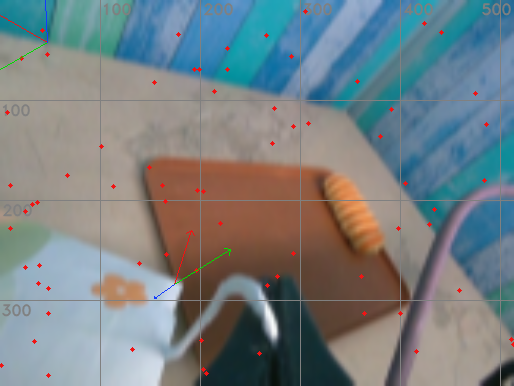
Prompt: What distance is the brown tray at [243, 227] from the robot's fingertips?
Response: About 375 millimetres

